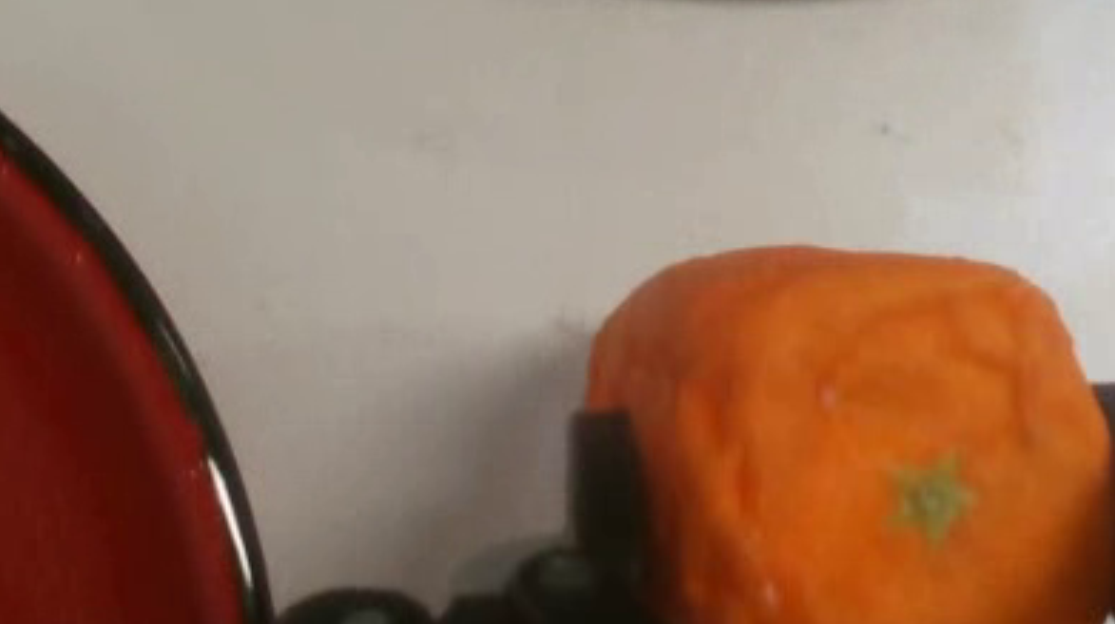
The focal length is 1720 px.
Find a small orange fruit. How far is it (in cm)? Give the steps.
Location: (868, 471)
Edge pixels: (648, 480), (1110, 480)
Span in the image = 1110 - 648 = 462 px
True span: about 4.4 cm
Depth = focal length * true span / span in the image = 1720 * 4.4 / 462 = 16.4 cm
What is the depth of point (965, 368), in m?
0.17
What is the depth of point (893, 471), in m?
0.16
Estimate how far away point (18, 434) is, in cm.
26.1
